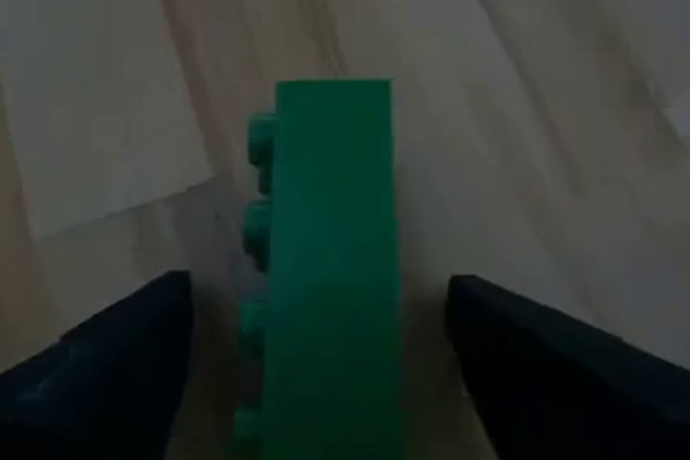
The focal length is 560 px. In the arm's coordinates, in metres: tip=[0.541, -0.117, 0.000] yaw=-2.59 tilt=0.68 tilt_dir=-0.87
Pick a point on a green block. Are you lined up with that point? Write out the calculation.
Green block: pixel (332, 345)
Spot straight below the gripper: (328, 295)
Error right in the image ≈ 0.001 m
Error up in the image ≈ -0.011 m
Image right, in the arm's axes = (cos(yaw), sin(yaw)) = (cos(-2.59), sin(-2.59)) = (-0.852, -0.524)
Image up, in the arm's axes = (-sin(yaw), cos(yaw)) = (0.524, -0.852)
Move = error right × image right + error up × image up = 0.001 × (-0.852, -0.524) + (-0.011) × (0.524, -0.852) = (-0.007, 0.009) m
Goal = tip + move = (0.541, -0.117) + (-0.007, 0.009) = (0.534, -0.108) m
Distance to move = √((-0.007)² + 0.009²) = 0.011 m
Lined up (within 0.02 m)? 0.011 < 0.02, so yes
